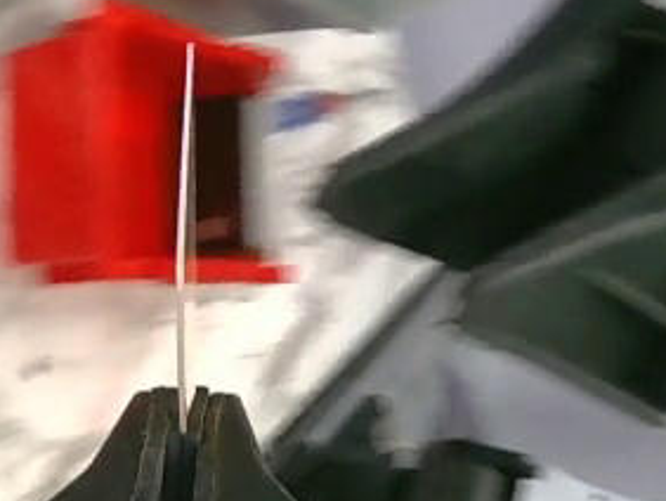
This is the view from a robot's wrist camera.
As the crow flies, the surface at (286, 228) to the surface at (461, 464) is 193 mm.
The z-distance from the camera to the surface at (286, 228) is 635 mm.
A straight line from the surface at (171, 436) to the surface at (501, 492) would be 487 mm long.
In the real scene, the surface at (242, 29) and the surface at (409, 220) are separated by 318 mm, point to point.
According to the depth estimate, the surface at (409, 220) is 244 mm from the camera.
